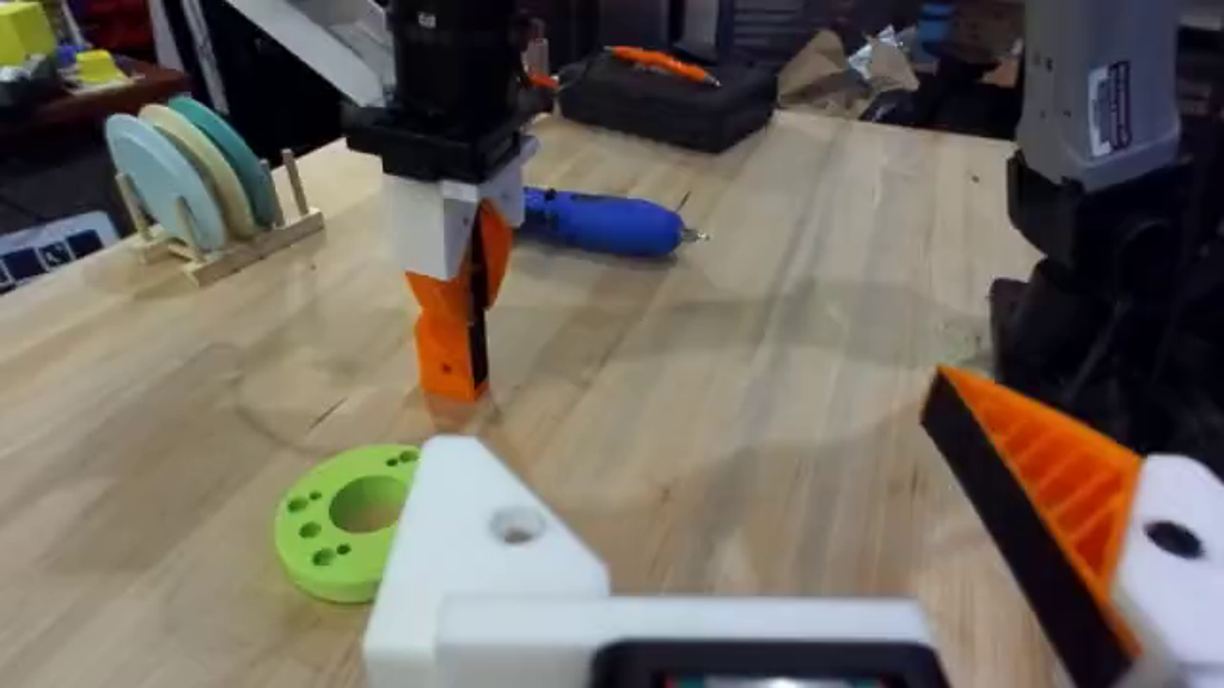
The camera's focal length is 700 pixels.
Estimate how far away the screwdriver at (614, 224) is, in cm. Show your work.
True span ≈ 4.6 cm
Endpoints: (611, 253), (617, 197)
Span in the image = sqrt((617 - 611)^2 + (253 - 197)^2) = 56 px
Distance from the camera = focal length * true span / span in the image = 700 * 4.6 / 56 = 57.5 cm
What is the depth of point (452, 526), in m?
0.136
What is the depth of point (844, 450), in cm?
41.0
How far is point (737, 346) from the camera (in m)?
0.491
